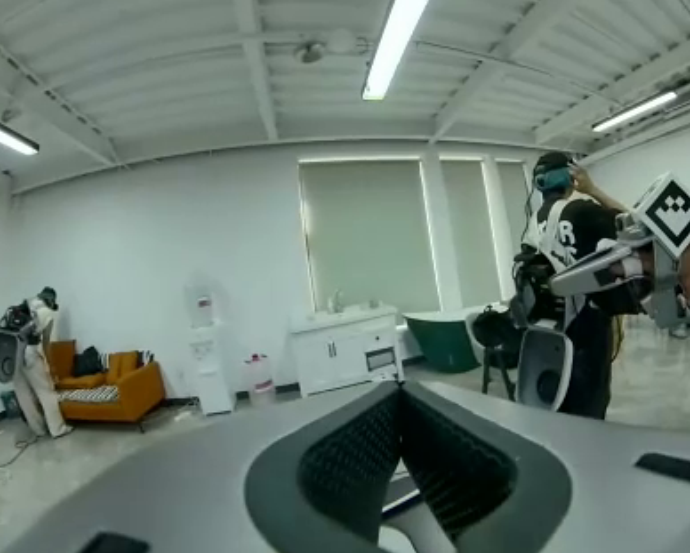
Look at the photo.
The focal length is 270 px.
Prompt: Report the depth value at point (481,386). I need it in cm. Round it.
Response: Looks like 227 centimeters.

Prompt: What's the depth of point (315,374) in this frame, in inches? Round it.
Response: The depth is 102 inches.

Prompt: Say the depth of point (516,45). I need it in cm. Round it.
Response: Looks like 140 centimeters.

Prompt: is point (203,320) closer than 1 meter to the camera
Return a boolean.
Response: false

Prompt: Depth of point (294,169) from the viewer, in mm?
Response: It's about 3120 millimeters away.

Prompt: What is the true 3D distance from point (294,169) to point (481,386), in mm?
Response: I'd say 3136 millimeters.

